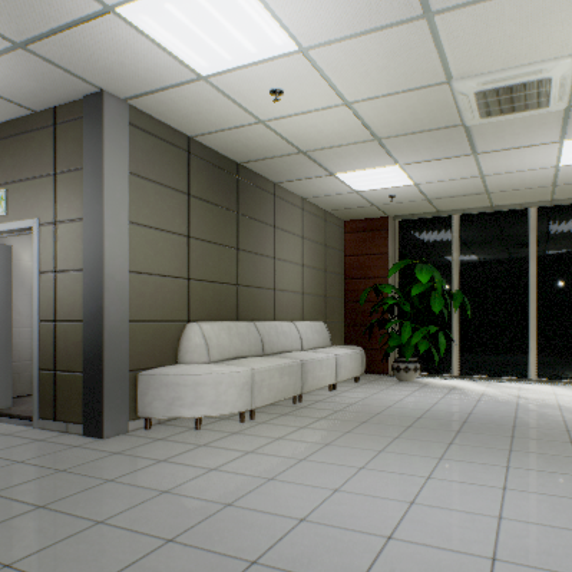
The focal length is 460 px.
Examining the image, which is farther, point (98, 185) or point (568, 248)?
point (568, 248)

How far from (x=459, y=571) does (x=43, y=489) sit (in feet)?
8.64

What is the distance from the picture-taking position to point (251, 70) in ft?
13.7

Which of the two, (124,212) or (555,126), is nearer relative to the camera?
(124,212)

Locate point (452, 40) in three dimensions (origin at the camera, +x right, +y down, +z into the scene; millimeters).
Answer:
(1306, -1889, 3645)

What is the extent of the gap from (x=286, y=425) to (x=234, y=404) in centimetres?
59

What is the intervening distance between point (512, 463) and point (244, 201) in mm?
4770

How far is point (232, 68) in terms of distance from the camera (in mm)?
4171

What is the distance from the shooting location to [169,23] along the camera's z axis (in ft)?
11.8

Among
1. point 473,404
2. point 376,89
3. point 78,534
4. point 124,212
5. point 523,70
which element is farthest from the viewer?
point 473,404

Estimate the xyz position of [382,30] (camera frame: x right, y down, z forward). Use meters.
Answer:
(0.74, -1.90, 3.56)

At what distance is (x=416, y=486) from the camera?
2.94 metres

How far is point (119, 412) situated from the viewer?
178 inches

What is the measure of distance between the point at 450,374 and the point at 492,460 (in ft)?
18.6

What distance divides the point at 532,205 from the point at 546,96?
14.6 feet

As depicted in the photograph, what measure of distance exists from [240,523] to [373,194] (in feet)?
21.1

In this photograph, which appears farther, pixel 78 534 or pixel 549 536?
pixel 78 534

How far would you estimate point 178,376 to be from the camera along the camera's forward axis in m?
4.64

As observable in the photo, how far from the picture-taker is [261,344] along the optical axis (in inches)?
253

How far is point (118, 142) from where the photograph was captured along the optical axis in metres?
4.70

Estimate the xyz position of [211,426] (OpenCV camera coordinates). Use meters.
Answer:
(-0.77, 1.50, 4.81)

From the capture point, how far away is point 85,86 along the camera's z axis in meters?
4.55

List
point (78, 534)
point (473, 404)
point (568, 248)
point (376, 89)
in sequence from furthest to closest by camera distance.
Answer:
point (568, 248)
point (473, 404)
point (376, 89)
point (78, 534)
